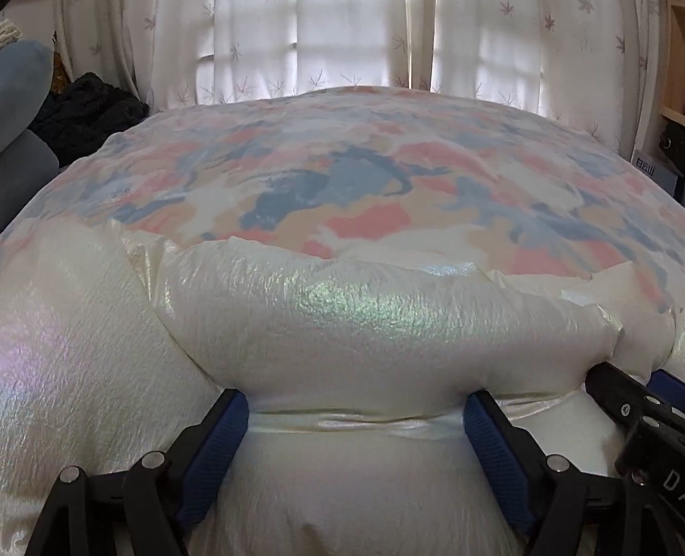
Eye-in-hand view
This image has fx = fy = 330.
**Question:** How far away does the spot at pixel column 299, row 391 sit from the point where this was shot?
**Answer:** 0.104 meters

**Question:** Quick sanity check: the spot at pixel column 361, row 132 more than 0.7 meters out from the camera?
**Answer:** No

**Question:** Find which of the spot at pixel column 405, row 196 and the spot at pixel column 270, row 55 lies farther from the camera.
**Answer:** The spot at pixel column 270, row 55

